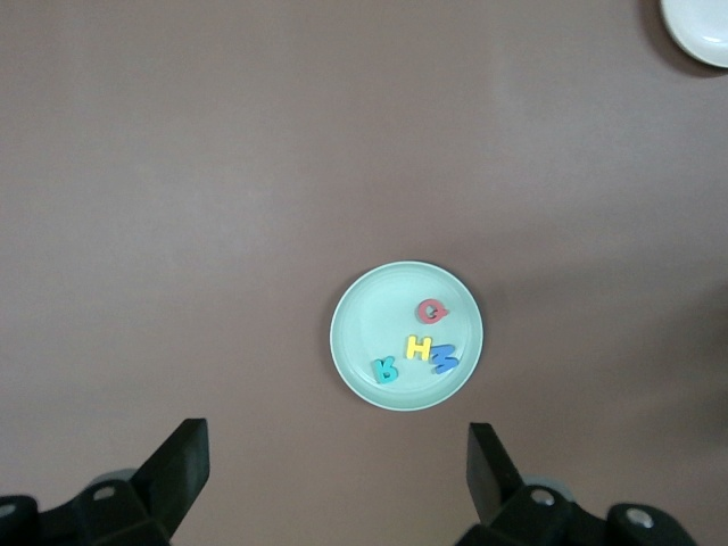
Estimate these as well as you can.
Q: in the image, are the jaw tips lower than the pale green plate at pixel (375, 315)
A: yes
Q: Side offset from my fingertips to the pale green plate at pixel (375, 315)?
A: 21mm to the right
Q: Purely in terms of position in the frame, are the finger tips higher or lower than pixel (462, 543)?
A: higher
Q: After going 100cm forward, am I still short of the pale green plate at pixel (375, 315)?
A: no
